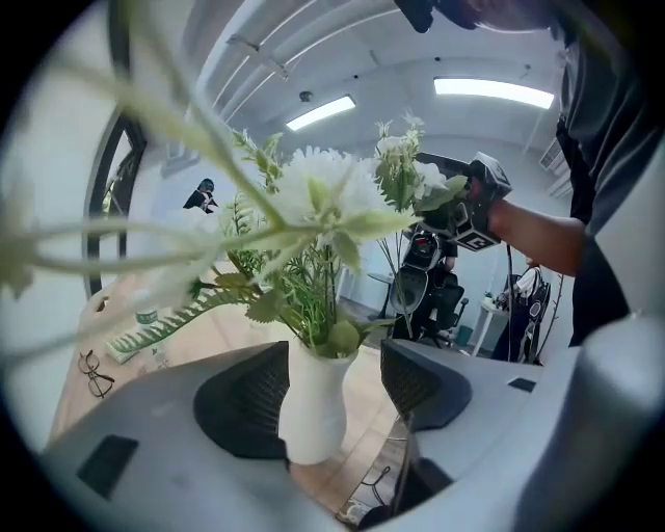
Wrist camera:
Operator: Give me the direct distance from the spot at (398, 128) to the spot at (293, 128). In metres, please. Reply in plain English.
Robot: 1.75 metres or so.
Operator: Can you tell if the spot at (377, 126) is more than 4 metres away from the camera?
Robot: nope
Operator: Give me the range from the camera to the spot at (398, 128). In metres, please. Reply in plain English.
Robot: The camera is 2.09 metres from the spot at (398, 128).
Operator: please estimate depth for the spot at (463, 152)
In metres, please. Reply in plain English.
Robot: I'd estimate 1.77 metres.
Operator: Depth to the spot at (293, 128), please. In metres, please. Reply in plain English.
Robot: It's 1.94 metres away.
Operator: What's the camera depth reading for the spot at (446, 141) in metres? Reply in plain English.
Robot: It's 1.90 metres away.
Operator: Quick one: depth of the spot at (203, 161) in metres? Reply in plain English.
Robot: It's roughly 1.85 metres from the lens.
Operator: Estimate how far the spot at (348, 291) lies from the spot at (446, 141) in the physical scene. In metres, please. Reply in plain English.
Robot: It comes to 3.27 metres.
